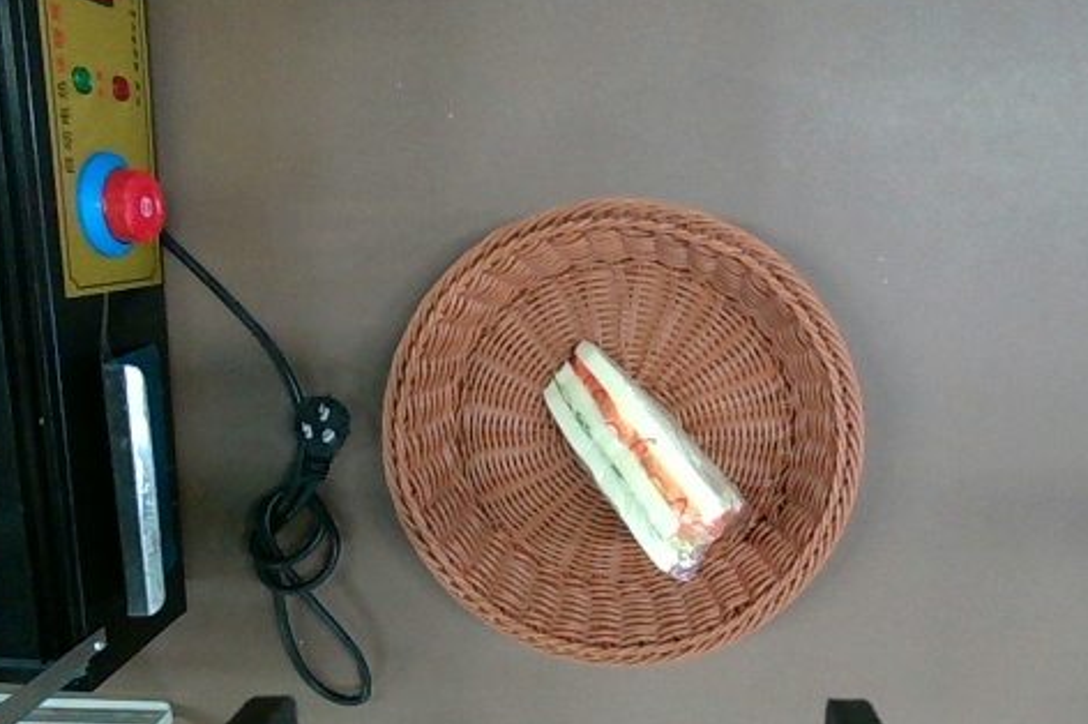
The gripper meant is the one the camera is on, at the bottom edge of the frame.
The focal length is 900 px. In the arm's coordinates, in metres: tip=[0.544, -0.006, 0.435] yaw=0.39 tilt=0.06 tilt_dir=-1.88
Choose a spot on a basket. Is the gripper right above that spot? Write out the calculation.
Basket: pixel (678, 291)
Going straight down, the gripper lands at: (633, 382)
Offset right in the image ≈ 0.027 m
Offset up in the image ≈ 0.050 m
Image right, in the arm's axes = (cos(yaw), sin(yaw)) = (cos(0.39), sin(0.39)) = (0.925, 0.380)
Image up, in the arm's axes = (-sin(yaw), cos(yaw)) = (-0.380, 0.925)
Move = offset right × image right + offset up × image up = 0.027 × (0.925, 0.380) + 0.050 × (-0.380, 0.925) = (0.006, 0.057) m
Goal = tip + move = (0.544, -0.006) + (0.006, 0.057) = (0.550, 0.051) m
Length of the move = √(0.006² + 0.057²) = 0.057 m
Lined up (within 0.02 m)? 0.057 ≥ 0.02, so no
